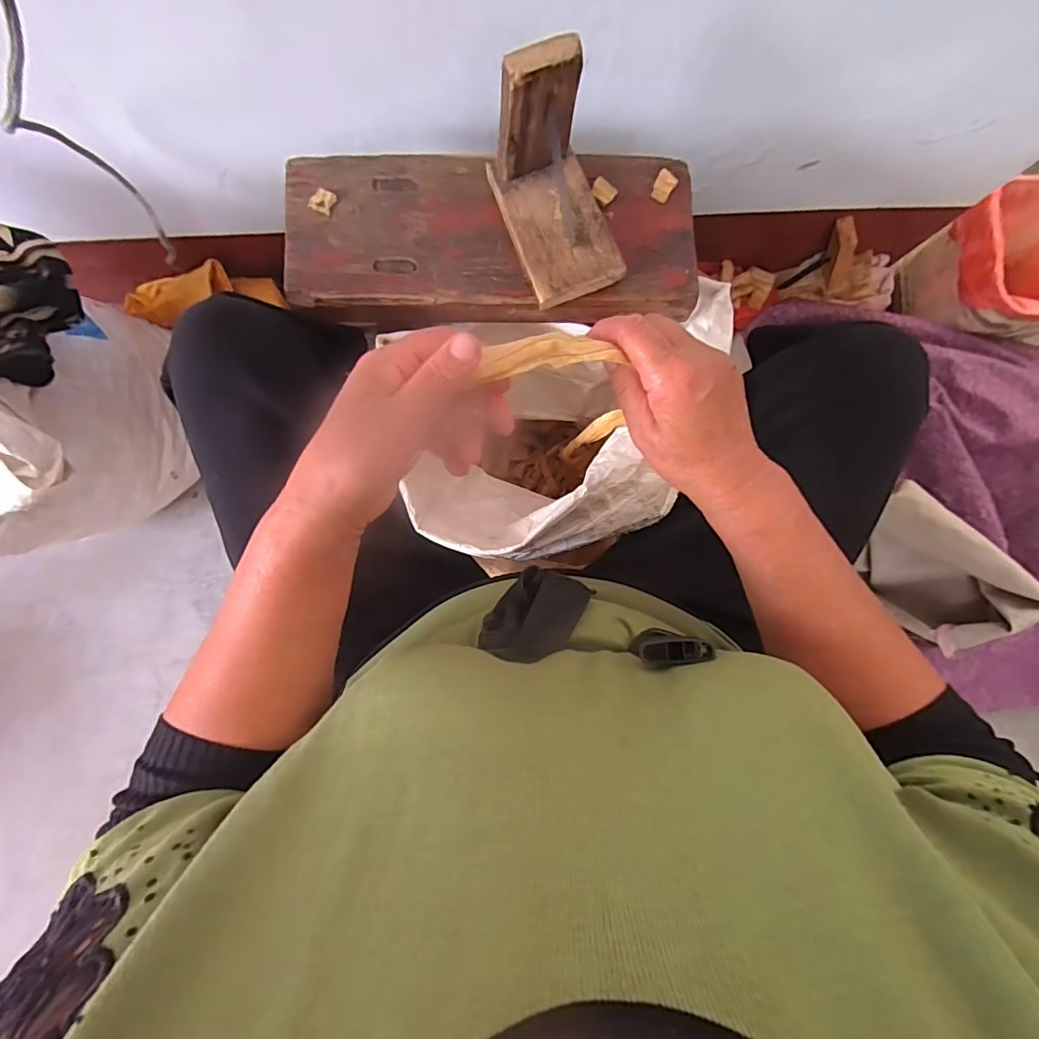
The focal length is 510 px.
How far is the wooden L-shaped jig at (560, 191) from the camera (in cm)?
38.6
